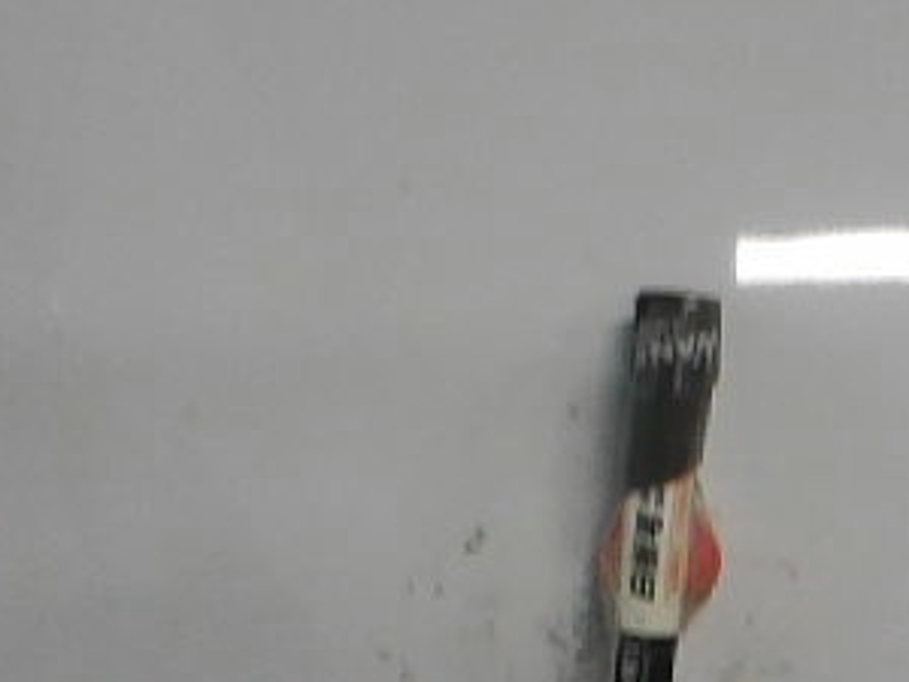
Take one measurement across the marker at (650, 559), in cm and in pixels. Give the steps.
Real size ≈ 2.8 cm
Edges: (601, 559), (719, 559)
Apparent size = 719 - 601 = 118 px
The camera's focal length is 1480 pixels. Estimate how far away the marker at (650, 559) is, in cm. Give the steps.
Distance from the camera = focal length · real size / apparent size = 1480 · 2.8 / 118 = 35.1 cm
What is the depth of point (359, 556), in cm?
36.9
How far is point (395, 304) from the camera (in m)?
0.361
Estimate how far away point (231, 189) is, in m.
0.359
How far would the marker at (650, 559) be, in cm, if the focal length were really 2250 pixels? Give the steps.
Distance from the camera = focal length · real size / apparent size = 2250 · 2.8 / 118 = 53.4 cm
